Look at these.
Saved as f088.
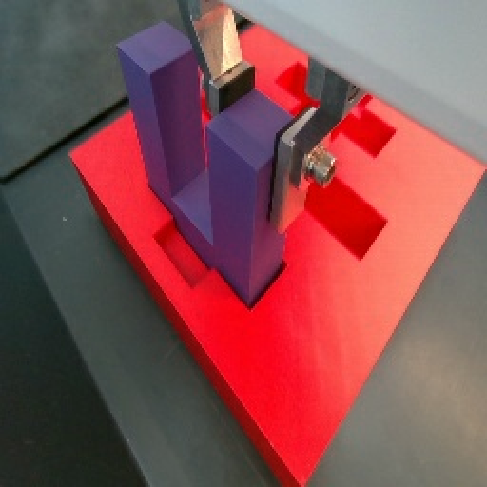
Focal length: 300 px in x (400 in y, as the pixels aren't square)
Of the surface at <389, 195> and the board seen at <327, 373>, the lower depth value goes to the board seen at <327, 373>.
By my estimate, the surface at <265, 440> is 148 millimetres from the camera.
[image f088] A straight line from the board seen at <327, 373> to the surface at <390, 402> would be 77 millimetres long.
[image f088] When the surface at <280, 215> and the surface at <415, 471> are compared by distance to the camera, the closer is the surface at <280, 215>.
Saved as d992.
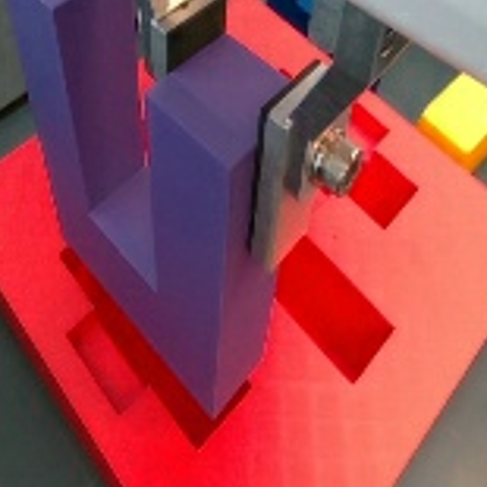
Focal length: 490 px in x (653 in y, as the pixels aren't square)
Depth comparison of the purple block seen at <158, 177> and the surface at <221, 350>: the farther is the surface at <221, 350>.
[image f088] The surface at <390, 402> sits 199 millimetres from the camera.
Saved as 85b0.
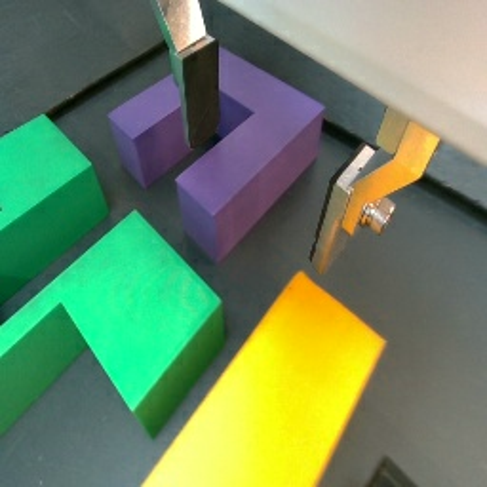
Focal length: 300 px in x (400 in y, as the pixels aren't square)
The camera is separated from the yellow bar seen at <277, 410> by 94 millimetres.
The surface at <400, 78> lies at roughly 60 millimetres from the camera.
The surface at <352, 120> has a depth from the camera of 210 millimetres.
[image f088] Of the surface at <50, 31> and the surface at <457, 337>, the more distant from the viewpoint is the surface at <50, 31>.
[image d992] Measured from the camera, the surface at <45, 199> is 256 millimetres away.
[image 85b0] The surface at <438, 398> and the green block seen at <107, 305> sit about 147 millimetres from each other.
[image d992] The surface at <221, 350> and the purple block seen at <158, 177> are 49 millimetres apart.
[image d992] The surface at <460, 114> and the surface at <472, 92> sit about 22 millimetres from each other.
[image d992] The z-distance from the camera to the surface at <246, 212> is 130 millimetres.
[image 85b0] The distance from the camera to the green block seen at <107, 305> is 121 millimetres.
